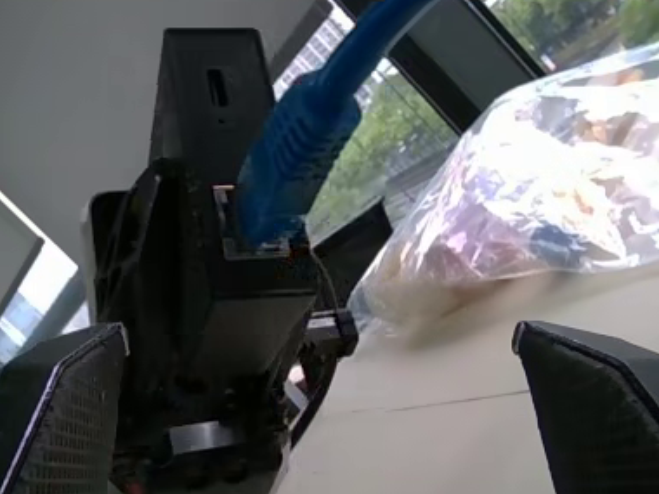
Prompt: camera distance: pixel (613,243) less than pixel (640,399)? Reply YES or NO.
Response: NO.

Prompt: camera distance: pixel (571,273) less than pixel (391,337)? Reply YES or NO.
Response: YES.

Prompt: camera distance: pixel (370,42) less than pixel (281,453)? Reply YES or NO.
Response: YES.

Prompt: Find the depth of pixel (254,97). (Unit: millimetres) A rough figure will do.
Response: 149 mm.

